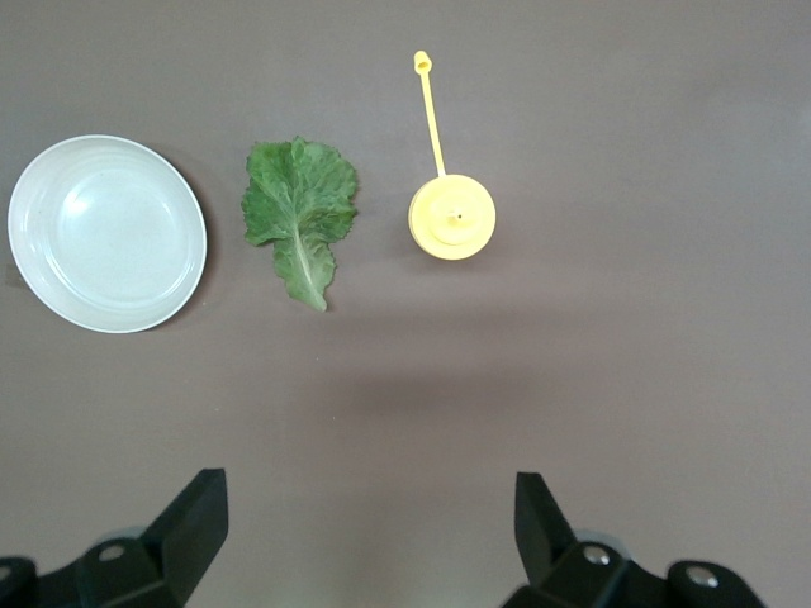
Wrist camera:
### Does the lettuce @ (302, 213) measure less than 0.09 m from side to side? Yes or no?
No

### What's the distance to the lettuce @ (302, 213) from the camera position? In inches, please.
19.5

